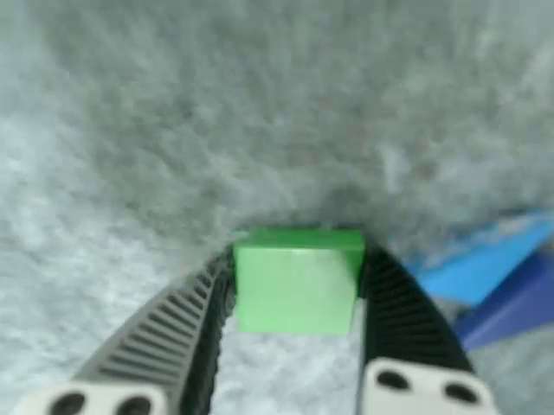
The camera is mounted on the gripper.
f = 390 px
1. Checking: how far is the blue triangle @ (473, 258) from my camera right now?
4.3 in, roughly.
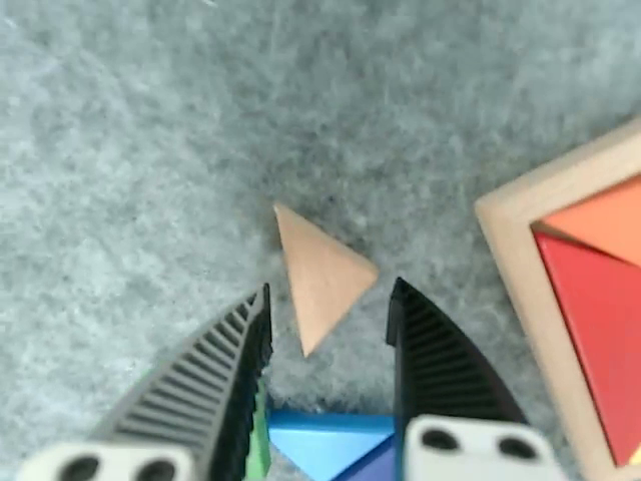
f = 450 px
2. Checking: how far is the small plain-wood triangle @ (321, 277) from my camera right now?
4.8 in, roughly.
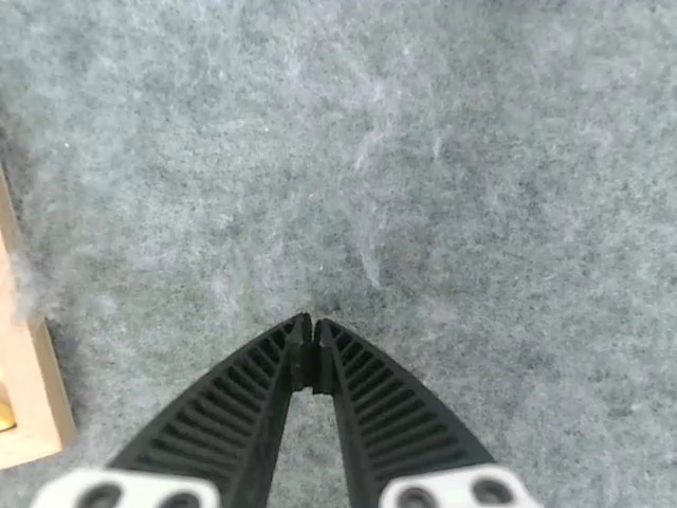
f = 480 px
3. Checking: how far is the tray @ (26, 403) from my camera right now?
5.2 in, roughly.
